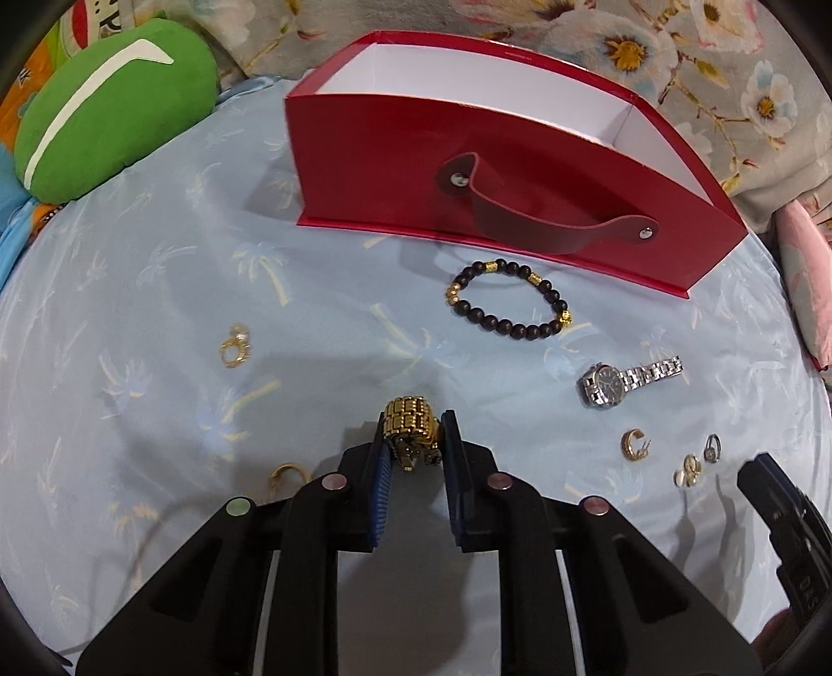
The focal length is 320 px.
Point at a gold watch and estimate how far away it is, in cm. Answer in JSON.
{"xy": [407, 424], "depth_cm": 10.1}
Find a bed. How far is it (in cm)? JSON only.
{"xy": [156, 395], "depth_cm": 12.0}
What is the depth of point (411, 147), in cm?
14.3
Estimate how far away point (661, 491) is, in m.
0.122
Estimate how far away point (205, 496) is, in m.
0.102
